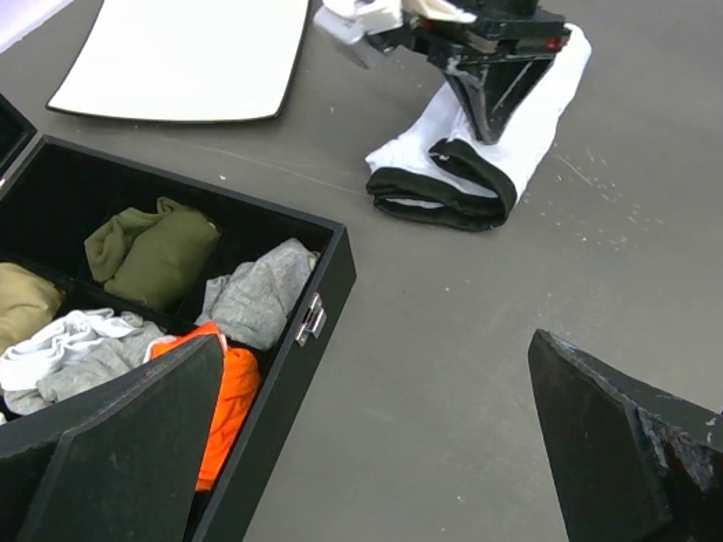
The white cloth seen at 412,184 is positioned to the gripper's right.
Along the tool axis, the white cloth seen at 412,184 sits beyond the tool tip by 24 cm.
